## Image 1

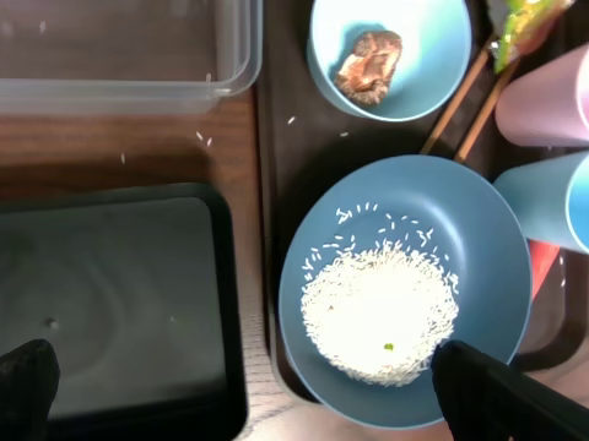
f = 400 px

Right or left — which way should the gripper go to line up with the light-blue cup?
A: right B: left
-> A
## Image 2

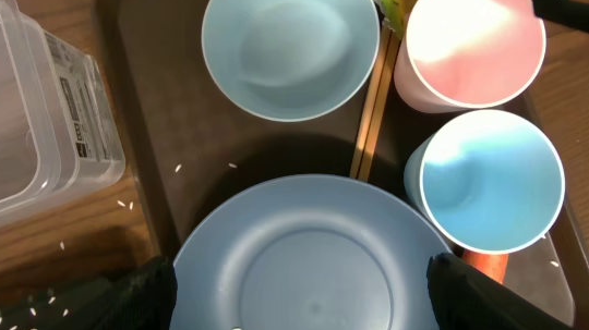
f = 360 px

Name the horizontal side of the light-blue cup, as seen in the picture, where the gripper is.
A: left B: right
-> A
